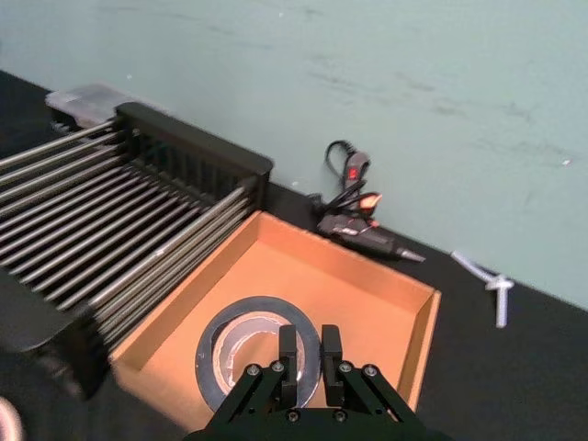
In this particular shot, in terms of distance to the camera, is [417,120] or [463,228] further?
[463,228]

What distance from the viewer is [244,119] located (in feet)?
1.581

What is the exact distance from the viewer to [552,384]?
0.327 m

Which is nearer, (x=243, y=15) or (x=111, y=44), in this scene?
(x=243, y=15)

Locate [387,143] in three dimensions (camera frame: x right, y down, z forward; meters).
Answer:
(0.102, -0.092, 0.404)

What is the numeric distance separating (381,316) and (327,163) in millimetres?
200

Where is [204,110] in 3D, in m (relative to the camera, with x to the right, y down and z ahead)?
(-0.129, -0.162, 0.508)

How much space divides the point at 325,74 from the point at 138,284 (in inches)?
11.35

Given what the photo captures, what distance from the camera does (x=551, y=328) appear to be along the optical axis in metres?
0.377

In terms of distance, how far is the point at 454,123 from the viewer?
36.0cm

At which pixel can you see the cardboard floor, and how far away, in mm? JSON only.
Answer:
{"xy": [303, 276], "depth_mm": 383}

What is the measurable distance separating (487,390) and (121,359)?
30.0cm

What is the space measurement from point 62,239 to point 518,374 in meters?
0.463

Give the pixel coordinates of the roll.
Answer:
(242, 353)

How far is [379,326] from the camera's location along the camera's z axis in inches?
13.69

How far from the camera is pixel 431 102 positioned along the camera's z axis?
1.181 feet

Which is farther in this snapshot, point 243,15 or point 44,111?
point 44,111

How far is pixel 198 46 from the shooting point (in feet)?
1.498

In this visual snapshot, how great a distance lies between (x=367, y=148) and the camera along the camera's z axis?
1.373 feet
